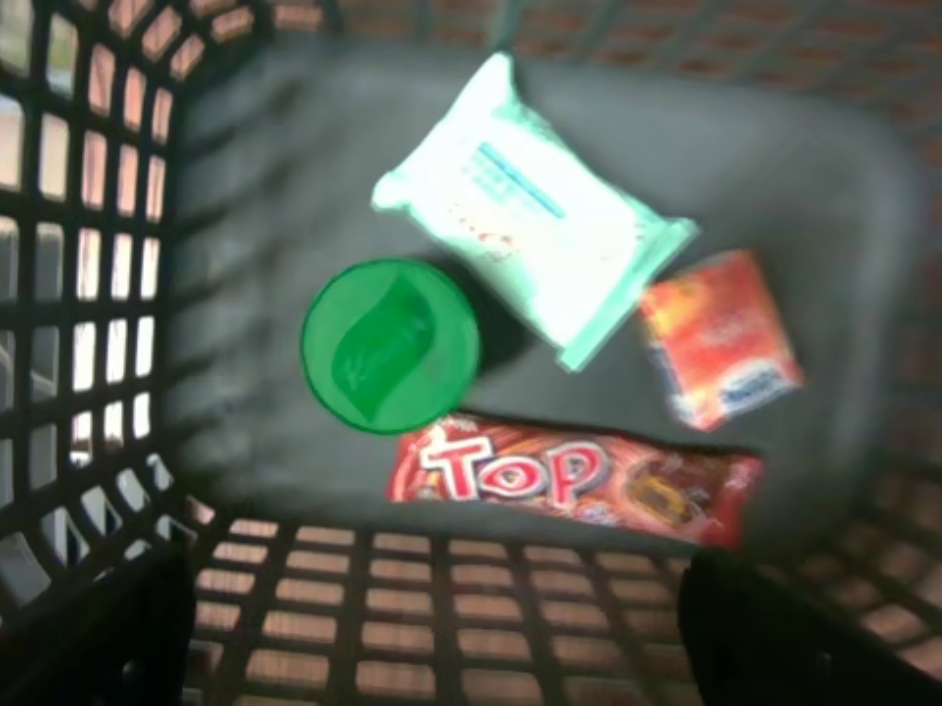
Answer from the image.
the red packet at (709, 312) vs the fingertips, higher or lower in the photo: higher
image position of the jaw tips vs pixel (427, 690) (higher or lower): higher
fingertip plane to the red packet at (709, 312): 20.4 cm
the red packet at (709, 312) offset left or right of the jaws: right: 12.9 cm
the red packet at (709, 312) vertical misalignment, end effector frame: down: 4.1 cm
